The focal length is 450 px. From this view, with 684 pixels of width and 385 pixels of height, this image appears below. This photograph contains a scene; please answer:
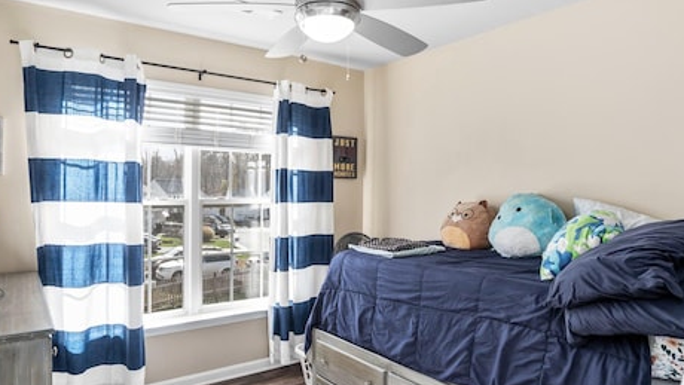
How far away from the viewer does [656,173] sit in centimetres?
237

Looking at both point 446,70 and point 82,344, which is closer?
point 82,344

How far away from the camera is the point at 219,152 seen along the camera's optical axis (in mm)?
3248

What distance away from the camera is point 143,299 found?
2886 millimetres

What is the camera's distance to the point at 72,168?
2.52 m

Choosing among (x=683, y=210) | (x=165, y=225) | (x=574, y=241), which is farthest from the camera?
(x=165, y=225)

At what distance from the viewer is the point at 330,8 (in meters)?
1.76

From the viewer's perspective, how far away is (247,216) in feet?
11.2

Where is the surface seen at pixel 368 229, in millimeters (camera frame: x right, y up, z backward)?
(223, -336, -4000)

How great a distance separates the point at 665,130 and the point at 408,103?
177 cm

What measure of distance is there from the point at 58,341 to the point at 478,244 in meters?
2.58

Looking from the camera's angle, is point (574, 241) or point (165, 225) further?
point (165, 225)

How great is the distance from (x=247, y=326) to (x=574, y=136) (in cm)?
253

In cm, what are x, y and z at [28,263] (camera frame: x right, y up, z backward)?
(-181, -41, -247)

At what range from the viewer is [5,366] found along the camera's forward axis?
1.37m

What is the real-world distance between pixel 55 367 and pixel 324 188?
2.15 meters

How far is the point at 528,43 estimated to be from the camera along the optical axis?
2.92 m

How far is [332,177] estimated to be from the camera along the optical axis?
361cm

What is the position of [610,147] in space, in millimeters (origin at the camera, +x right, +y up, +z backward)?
(1454, 237, -2550)

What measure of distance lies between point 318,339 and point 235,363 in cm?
92

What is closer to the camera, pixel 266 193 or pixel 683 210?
pixel 683 210

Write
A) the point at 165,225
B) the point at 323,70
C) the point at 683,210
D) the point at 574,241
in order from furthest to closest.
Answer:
the point at 323,70 → the point at 165,225 → the point at 683,210 → the point at 574,241

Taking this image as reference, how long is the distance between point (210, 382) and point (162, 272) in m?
0.86
